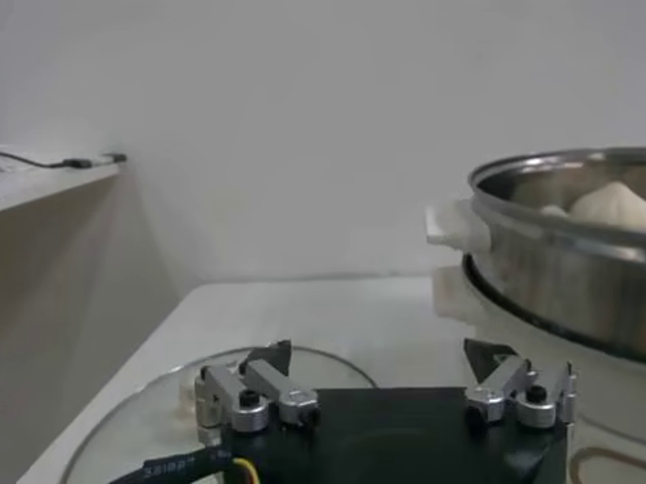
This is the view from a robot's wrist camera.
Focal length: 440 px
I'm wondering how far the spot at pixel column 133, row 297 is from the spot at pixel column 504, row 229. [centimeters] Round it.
68
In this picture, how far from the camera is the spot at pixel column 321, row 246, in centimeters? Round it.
71
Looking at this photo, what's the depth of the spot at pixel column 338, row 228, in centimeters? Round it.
69
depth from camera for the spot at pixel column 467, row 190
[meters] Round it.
0.65
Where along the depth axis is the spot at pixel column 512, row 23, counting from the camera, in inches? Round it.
22
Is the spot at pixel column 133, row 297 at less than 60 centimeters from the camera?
No
